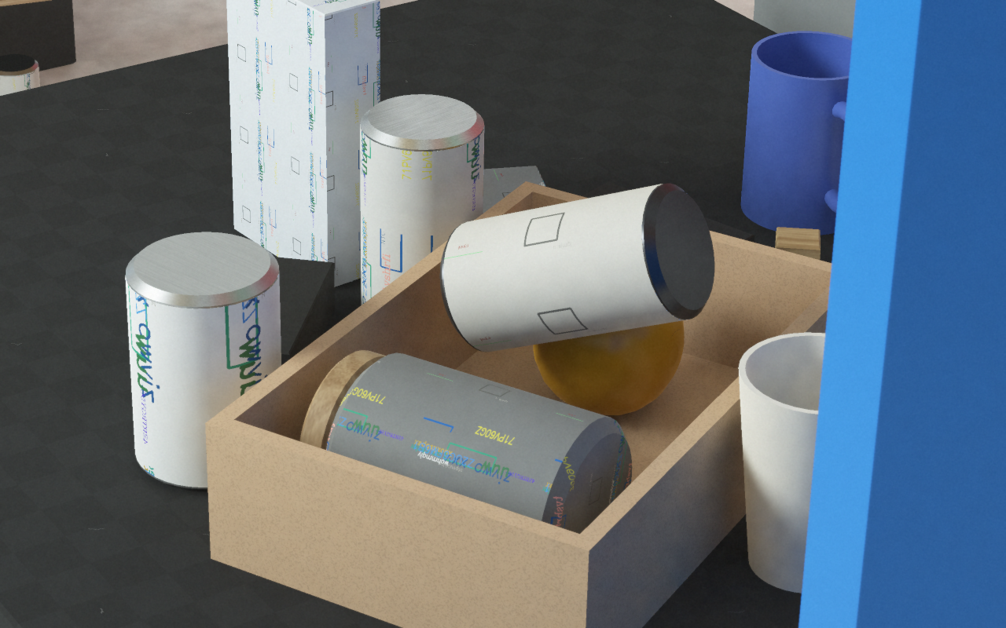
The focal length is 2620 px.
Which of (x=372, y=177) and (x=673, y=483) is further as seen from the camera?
(x=372, y=177)

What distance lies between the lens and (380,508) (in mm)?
1172

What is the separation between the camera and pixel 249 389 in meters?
1.232

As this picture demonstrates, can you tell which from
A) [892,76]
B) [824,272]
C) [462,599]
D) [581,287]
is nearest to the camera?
[892,76]

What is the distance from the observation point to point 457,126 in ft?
4.538

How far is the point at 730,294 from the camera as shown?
1386mm

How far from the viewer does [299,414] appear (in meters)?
1.261

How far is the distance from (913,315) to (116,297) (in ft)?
3.050

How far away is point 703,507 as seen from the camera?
123.0 centimetres

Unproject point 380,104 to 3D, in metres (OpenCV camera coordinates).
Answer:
(-0.066, -0.113, 1.407)

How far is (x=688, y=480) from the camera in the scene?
1203mm

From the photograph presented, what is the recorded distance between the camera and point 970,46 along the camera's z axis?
1.844 ft

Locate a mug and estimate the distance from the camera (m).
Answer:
[795, 129], 1.519 m

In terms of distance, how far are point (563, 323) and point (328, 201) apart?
236 millimetres

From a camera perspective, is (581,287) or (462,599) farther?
(581,287)

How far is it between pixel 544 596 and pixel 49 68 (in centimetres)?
271.0

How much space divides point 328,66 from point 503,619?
0.380 m

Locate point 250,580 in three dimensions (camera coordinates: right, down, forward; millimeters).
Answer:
(-118, 125, 1226)
